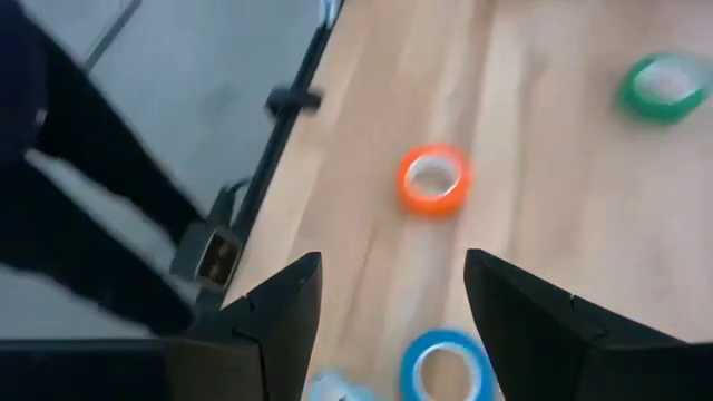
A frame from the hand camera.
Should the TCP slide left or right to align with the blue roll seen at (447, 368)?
right

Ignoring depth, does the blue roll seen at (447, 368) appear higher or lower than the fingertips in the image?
lower

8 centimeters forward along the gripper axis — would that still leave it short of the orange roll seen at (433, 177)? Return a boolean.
true

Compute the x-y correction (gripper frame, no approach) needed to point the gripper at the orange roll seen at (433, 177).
right by 5.5 centimeters, down by 3.3 centimeters

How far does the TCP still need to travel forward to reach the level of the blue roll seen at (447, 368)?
11.1 centimeters

